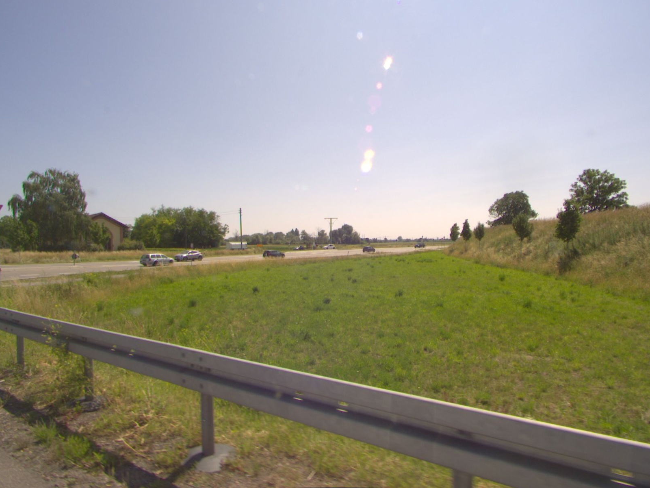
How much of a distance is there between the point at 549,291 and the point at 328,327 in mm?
18531

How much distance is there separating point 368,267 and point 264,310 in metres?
32.2

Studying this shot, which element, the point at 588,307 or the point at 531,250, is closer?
the point at 588,307

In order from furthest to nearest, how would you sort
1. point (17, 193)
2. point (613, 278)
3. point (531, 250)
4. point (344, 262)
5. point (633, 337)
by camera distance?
1. point (17, 193)
2. point (344, 262)
3. point (531, 250)
4. point (613, 278)
5. point (633, 337)

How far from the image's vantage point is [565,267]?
34148mm

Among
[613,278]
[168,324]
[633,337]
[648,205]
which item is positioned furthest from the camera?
[648,205]

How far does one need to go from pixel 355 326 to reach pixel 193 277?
84.1 ft

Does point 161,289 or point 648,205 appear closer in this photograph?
point 161,289

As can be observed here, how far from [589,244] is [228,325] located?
109 ft

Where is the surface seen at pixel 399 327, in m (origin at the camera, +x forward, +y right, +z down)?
(16.00, 3.05, 3.26)

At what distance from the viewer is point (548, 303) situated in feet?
70.5

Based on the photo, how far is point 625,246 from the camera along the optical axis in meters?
29.7

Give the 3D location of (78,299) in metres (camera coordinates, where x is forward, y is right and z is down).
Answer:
(21.31, -12.93, 2.81)

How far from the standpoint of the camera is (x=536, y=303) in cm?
2094

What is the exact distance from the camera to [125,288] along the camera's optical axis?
28.7m

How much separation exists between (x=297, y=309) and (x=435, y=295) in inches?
381

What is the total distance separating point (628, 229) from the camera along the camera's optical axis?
32.5 metres

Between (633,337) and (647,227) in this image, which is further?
(647,227)

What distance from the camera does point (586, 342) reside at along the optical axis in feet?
44.4

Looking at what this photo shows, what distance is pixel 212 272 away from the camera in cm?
4156

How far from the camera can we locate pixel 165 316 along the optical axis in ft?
62.8

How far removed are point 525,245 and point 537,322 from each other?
37778 millimetres

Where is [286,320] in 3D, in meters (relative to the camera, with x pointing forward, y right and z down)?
(17.78, -1.69, 3.26)
